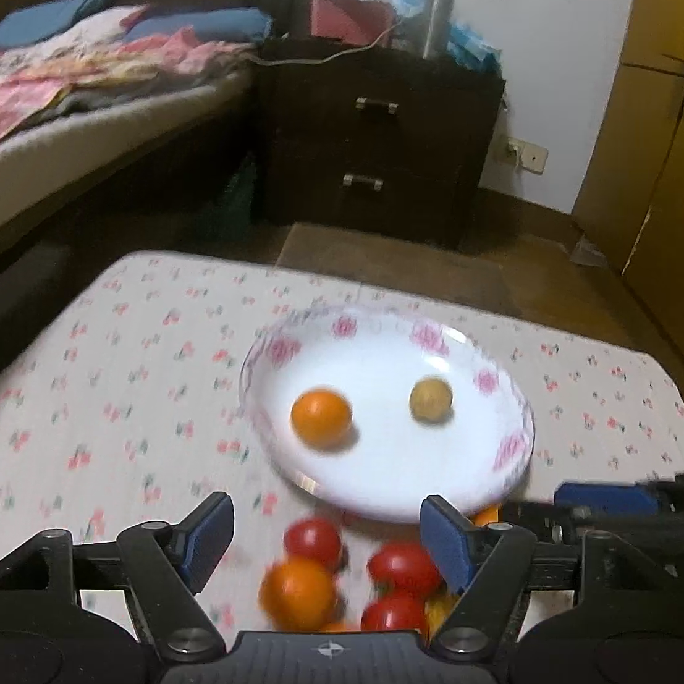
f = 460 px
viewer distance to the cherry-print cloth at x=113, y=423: 10.5 inches
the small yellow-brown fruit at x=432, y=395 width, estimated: 1.1 inches
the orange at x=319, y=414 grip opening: 1.4 inches
